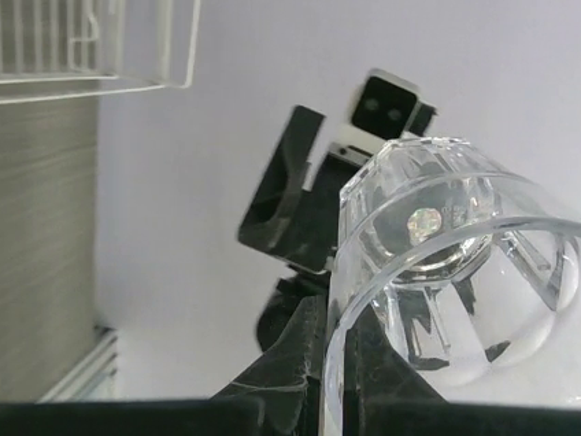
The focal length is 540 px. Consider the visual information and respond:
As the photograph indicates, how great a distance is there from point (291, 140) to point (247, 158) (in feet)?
1.406

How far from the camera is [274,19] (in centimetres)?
71.0

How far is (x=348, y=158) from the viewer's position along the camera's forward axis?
1.241 feet

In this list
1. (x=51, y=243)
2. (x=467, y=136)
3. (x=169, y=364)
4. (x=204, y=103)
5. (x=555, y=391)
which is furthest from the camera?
(x=169, y=364)

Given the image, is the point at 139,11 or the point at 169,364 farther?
the point at 169,364

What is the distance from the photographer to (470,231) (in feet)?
0.372

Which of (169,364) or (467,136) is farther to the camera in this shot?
(169,364)

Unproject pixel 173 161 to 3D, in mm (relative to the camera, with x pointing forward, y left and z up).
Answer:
(782, 164, 80)

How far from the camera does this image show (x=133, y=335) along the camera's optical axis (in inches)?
34.28

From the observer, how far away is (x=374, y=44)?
69.7 cm

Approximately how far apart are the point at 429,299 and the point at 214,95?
0.632m

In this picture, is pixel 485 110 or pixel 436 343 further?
pixel 485 110

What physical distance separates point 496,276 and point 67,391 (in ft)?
2.396

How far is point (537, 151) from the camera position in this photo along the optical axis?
69.4 centimetres

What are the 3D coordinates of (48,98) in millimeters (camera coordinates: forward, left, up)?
(593, 254, 126)

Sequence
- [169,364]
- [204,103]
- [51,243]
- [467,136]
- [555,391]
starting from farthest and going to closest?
[169,364] > [204,103] > [467,136] > [51,243] > [555,391]

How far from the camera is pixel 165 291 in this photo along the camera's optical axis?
0.841 m

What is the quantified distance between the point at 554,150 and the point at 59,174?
0.624 metres

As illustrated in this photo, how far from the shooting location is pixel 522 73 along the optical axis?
673mm

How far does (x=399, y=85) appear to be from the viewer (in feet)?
1.238

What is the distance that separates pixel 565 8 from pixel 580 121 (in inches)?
5.58

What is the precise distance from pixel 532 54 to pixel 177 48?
45.2 cm

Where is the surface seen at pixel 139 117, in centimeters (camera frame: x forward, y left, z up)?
(77.4, 20.9, 14.0)
